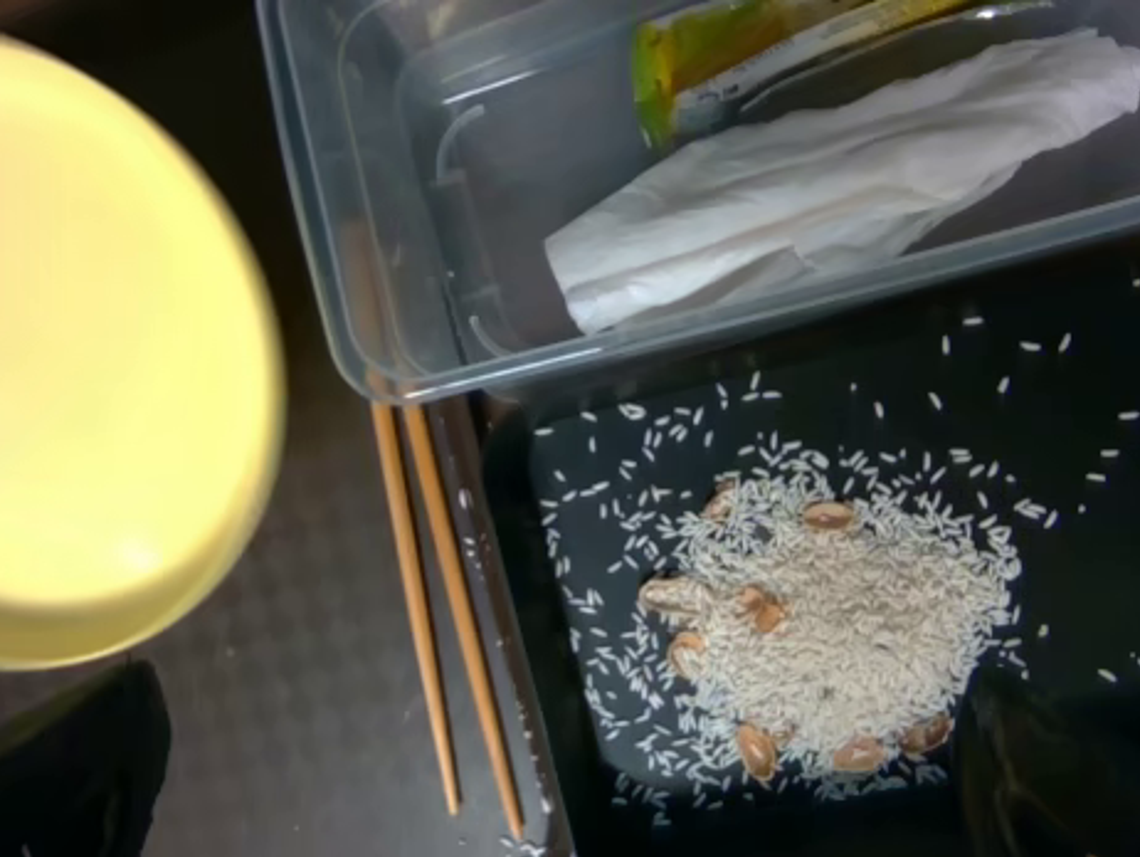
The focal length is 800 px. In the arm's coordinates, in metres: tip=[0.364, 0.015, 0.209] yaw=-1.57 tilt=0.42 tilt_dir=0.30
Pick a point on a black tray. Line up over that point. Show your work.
Black tray: at (1136, 584)
Spot straight below the gripper: (626, 517)
Gap right in the picture ≈ 0.182 m
Gap up in the picture ≈ -0.020 m
Picture right, in the arm's axes = (cos(yaw), sin(yaw)) = (cos(-1.57), sin(-1.57)) = (0.001, -1.000)
Picture up, in the arm's axes = (-sin(yaw), cos(yaw)) = (1.000, 0.001)
Move = gap right * picture right + gap up * picture up = 0.182 * (0.001, -1.000) + (-0.020) * (1.000, 0.001) = (-0.020, -0.182) m
New position = tip + move = (0.364, 0.015) + (-0.020, -0.182) = (0.344, -0.167) m
Distance to move = sqrt((-0.020)^2 + (-0.182)^2) = 0.183 m
Lined up to begin with (within 0.02 m)? 0.183 >= 0.02, so no
